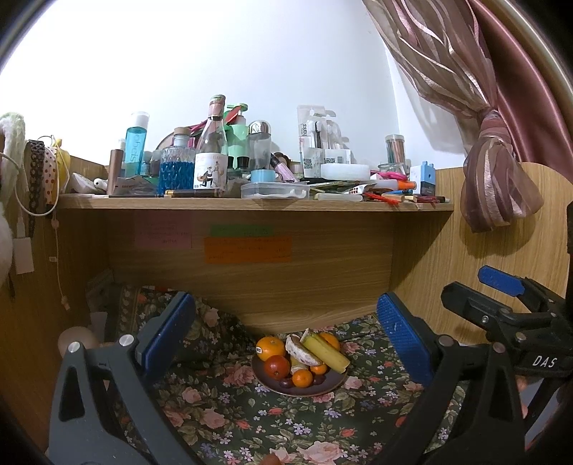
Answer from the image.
Estimate the distance that separates the spot at pixel (292,277) and the spot at pixel (116,299). I need it in centimetres. Leave out the unit.
40.7
Estimate the distance that separates the spot at pixel (268,265) and the spot at pixel (191,343). I need it in centimetres. Leave out the unit.
25.7
Estimate the distance that separates the spot at pixel (329,305) and the spot at pixel (150,172). I need it in centimetres. Leave out the unit.
54.9
For the spot at pixel (191,343) and the spot at pixel (292,277), whose distance to the camera is larger?
spot at pixel (292,277)
